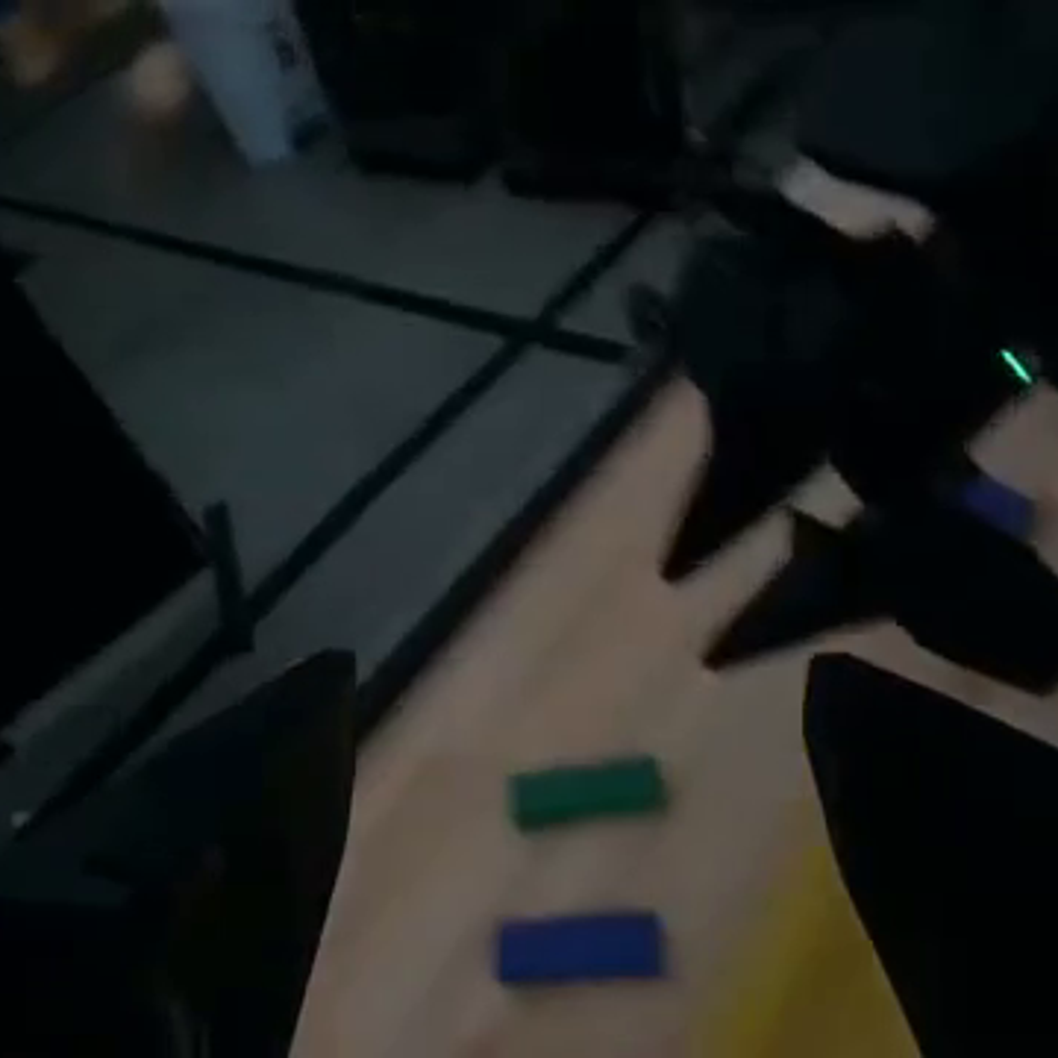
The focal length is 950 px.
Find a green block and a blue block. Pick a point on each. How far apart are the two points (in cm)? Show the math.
Green block: pixel (583, 792), depth ≈ 47.1 cm
Blue block: pixel (580, 947), depth ≈ 41.9 cm
Gap in the image plane ≈ 5.6 cm
Depth gap = 47.1 - 41.9 = 5.2 cm
Total distance = sqrt(gap in the image plane^2 + depth gap^2) = sqrt(5.6^2 + 5.2^2) = 7.6 cm
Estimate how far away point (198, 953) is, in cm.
6.4
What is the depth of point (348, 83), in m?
2.961
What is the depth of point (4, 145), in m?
4.408
